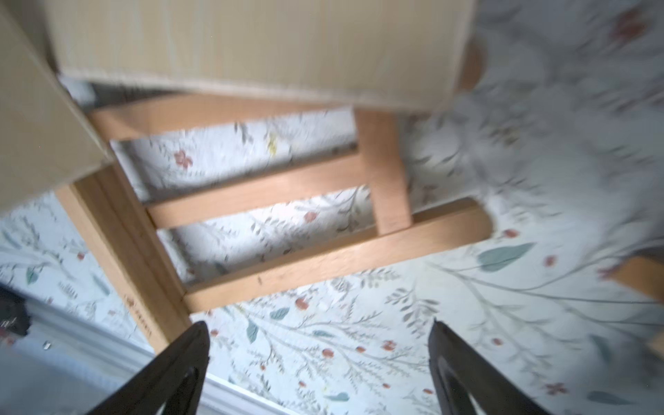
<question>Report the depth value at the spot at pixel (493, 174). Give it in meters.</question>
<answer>0.136 m.</answer>
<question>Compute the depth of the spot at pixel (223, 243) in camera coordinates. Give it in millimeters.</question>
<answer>195 mm.</answer>
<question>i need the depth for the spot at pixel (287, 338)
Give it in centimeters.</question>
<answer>22.2 cm.</answer>
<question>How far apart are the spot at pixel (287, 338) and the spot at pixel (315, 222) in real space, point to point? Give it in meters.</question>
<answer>0.121 m.</answer>
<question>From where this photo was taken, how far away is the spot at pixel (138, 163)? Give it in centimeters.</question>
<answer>18.2 cm.</answer>
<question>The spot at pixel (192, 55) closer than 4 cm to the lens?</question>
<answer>No.</answer>
